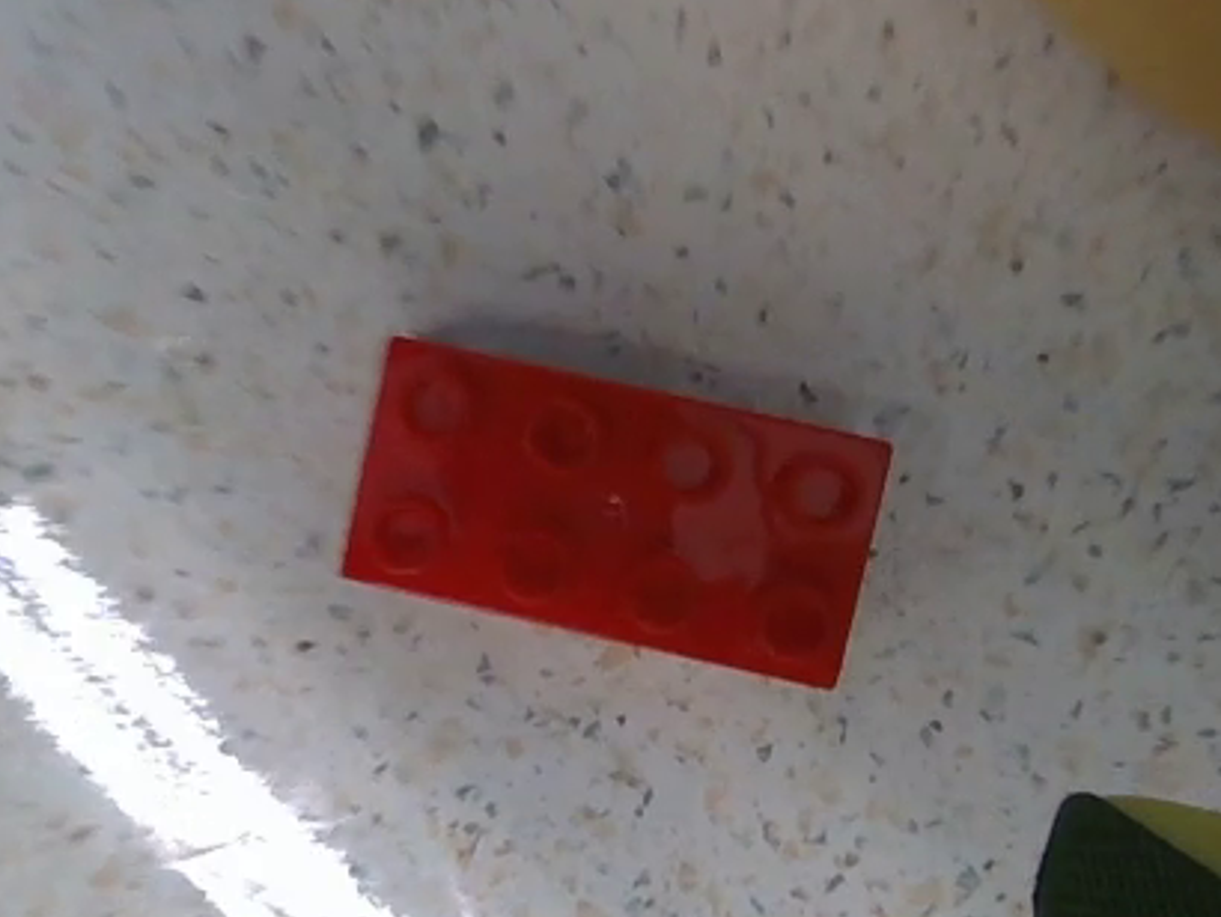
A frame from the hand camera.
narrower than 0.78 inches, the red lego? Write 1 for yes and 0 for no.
0

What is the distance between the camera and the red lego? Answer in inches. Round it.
Approx. 6 inches

